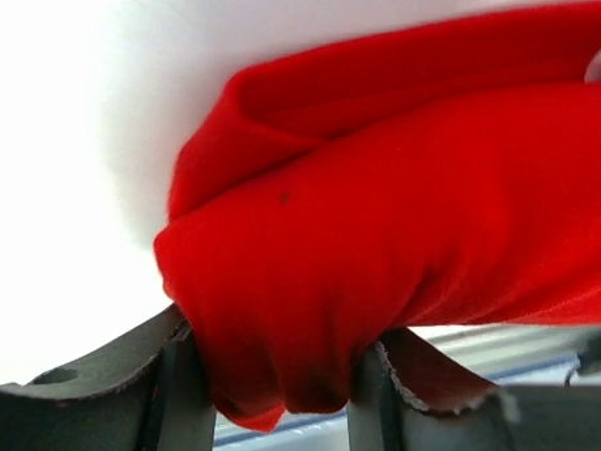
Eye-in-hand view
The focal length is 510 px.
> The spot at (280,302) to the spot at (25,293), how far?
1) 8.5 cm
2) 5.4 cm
1) 8.5 cm
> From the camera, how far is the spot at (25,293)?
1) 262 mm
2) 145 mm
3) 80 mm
2) 145 mm
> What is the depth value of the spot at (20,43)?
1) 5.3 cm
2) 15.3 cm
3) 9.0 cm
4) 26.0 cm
3) 9.0 cm
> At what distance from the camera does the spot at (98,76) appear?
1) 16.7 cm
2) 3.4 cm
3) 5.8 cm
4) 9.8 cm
4) 9.8 cm
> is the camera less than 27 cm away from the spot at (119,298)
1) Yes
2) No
1) Yes
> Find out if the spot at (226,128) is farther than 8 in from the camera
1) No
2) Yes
1) No
